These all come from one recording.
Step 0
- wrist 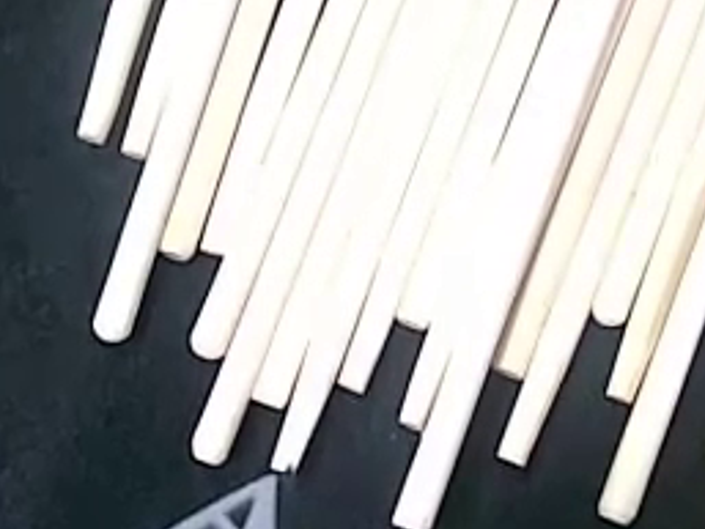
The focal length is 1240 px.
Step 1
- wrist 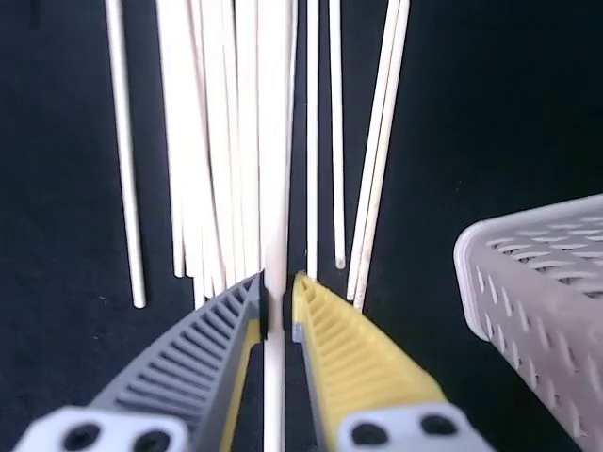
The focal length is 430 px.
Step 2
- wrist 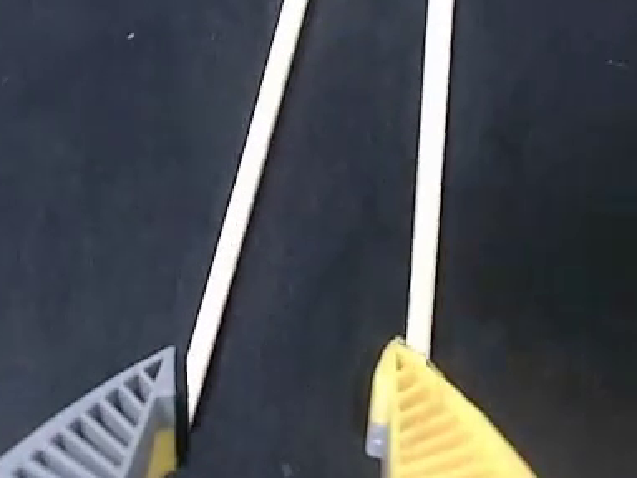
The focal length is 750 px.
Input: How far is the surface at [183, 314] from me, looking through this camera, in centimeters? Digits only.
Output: 18.8
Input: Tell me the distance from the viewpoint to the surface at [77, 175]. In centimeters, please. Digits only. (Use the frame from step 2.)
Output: 18.9
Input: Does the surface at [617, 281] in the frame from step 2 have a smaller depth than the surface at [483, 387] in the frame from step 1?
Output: Yep
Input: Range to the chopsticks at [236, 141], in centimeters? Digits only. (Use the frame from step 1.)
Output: 23.6
